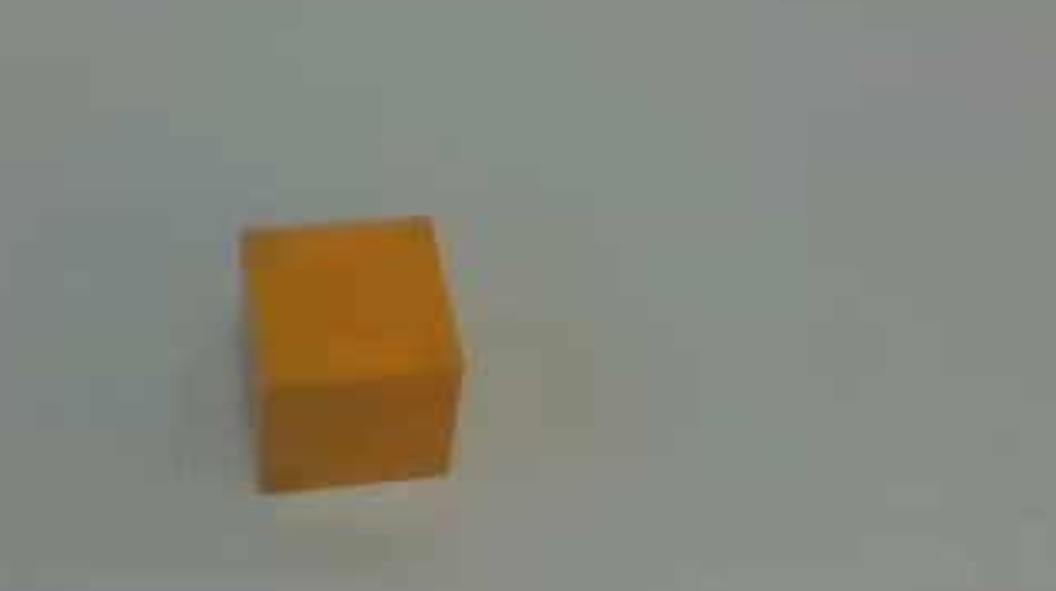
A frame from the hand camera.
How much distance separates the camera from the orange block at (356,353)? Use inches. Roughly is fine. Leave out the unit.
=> 16
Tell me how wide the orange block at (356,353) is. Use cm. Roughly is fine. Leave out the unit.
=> 4
